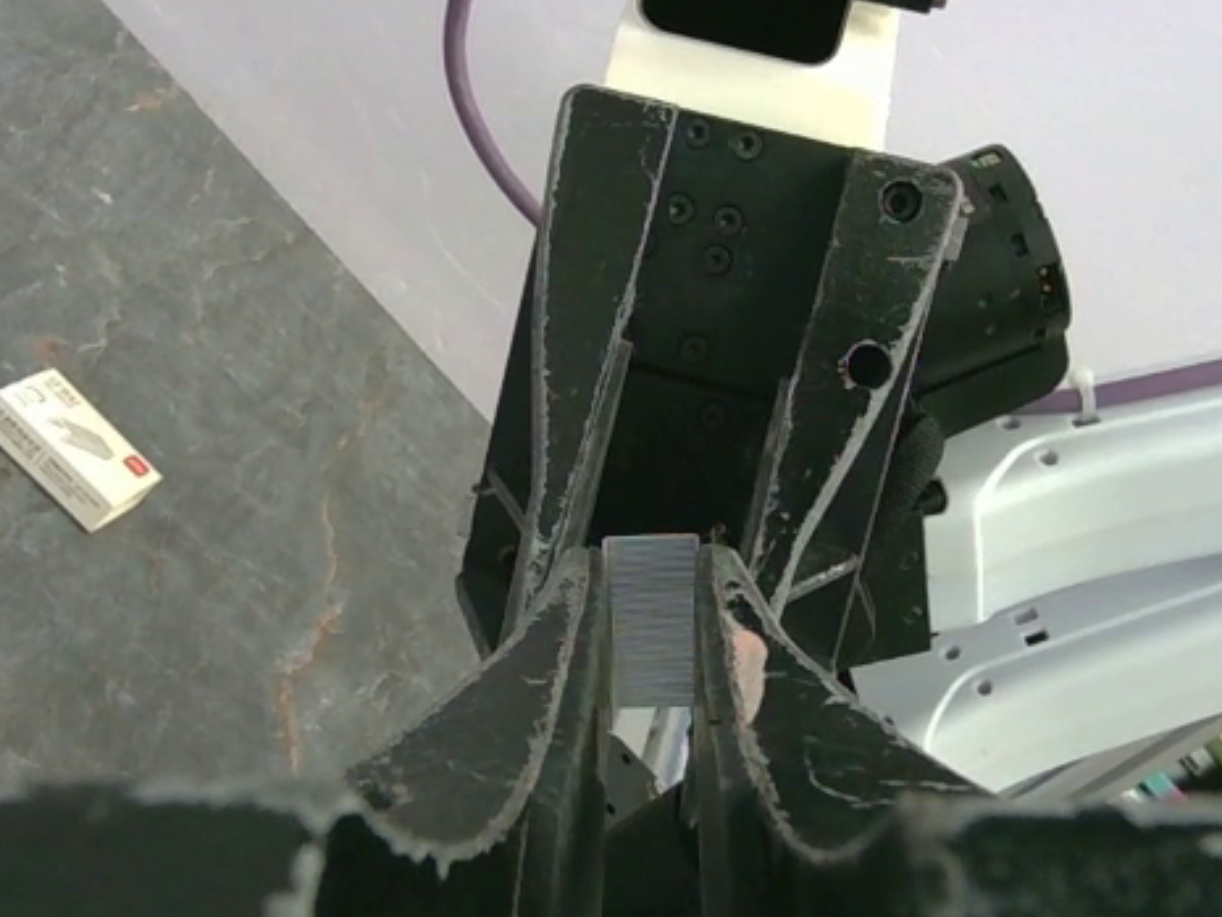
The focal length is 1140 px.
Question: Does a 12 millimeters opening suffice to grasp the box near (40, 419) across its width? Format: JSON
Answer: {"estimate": false}

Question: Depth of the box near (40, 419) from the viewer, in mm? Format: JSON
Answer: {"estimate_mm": 382}

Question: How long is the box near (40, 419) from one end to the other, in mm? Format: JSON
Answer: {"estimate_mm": 56}

